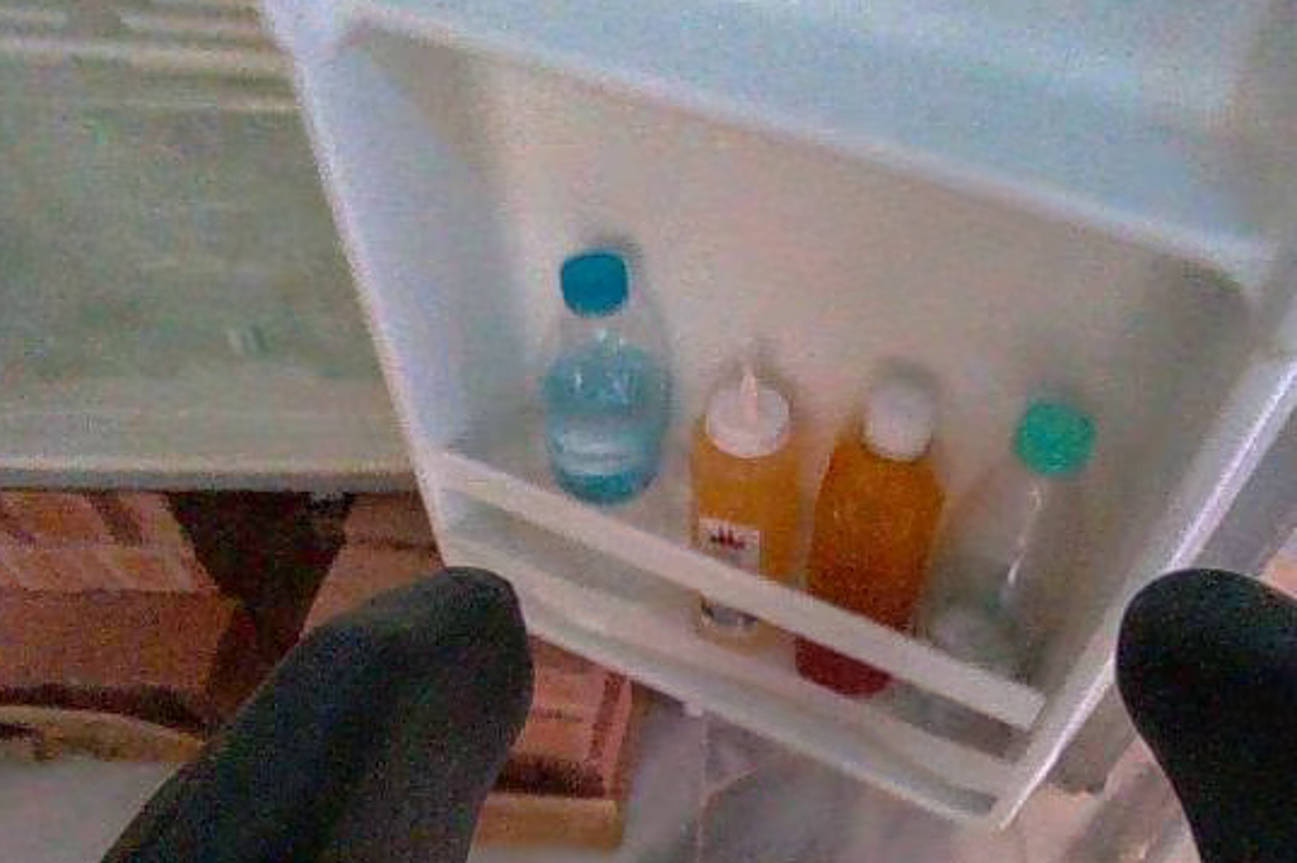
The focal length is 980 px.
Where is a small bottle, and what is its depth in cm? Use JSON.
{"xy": [608, 374], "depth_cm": 43.2}
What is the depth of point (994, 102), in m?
0.260
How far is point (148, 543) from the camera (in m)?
0.767
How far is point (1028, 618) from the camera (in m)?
0.431
